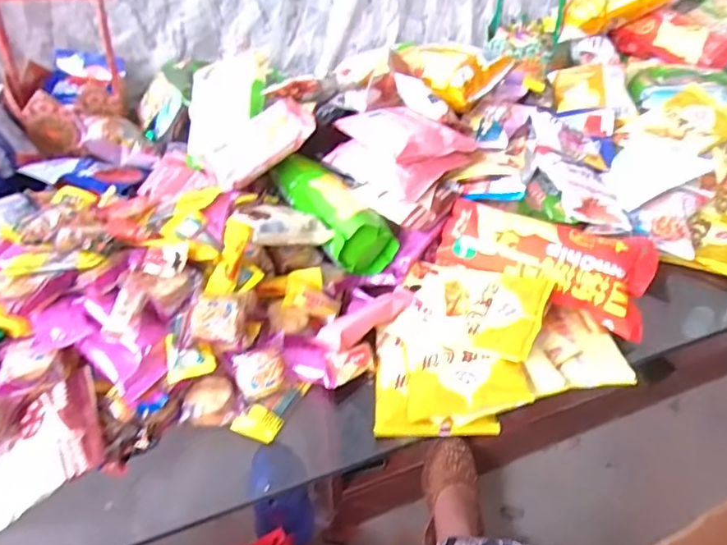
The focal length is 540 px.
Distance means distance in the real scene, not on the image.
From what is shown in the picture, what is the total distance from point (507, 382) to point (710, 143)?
0.460 m

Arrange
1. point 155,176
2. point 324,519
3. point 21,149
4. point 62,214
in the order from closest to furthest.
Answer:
point 62,214
point 155,176
point 21,149
point 324,519

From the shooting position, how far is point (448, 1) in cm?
105.5

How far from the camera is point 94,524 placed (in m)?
0.489

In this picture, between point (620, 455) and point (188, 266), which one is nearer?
point (188, 266)

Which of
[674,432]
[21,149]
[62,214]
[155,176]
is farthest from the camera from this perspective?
[674,432]

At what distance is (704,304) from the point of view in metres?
0.975

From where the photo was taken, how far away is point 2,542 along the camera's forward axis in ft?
1.427

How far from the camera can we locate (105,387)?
457 mm

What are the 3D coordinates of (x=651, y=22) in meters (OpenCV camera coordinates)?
(0.503, -0.436, 0.920)

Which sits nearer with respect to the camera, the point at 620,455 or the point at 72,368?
the point at 72,368

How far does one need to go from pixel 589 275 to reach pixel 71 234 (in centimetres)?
49.3

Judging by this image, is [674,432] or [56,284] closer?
[56,284]

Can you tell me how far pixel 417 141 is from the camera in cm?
56.9

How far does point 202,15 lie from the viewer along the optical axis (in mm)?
931

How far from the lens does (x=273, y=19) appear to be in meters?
0.963

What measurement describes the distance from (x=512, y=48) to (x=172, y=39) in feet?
2.012

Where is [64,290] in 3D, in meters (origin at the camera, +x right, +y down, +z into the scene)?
(-0.268, 0.016, 0.491)

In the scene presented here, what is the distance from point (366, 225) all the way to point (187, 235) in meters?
0.173

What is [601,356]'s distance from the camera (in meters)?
0.507

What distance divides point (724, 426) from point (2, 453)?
3.748 ft

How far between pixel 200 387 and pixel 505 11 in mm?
975

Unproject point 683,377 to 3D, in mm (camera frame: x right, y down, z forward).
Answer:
(615, 203, 1029)
